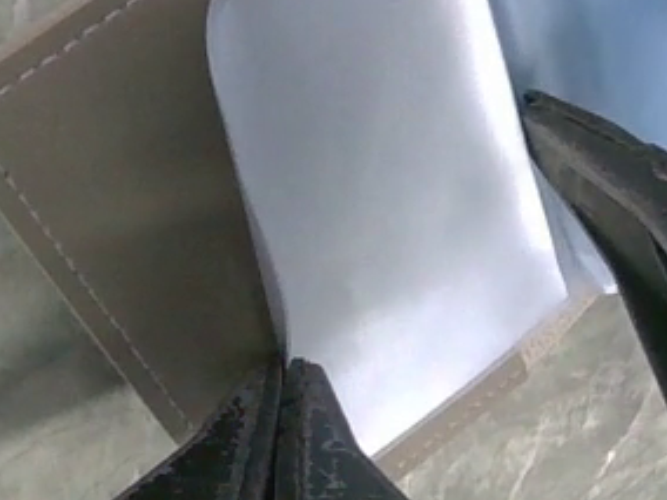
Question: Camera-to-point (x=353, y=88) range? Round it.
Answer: 15 centimetres

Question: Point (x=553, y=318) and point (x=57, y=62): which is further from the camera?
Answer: point (x=553, y=318)

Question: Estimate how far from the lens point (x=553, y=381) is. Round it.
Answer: 21 centimetres

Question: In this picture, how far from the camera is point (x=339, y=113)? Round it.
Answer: 15 centimetres

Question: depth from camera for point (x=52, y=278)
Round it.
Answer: 14 centimetres

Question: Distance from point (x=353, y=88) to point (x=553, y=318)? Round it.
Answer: 8 centimetres

